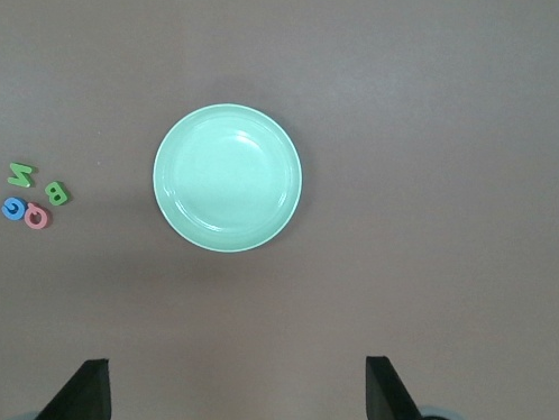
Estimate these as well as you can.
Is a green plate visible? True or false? True
